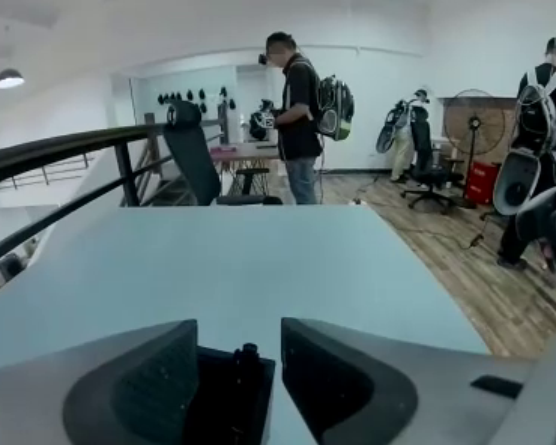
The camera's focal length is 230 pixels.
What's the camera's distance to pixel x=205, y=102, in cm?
521.9

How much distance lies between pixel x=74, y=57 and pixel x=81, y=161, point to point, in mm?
2369

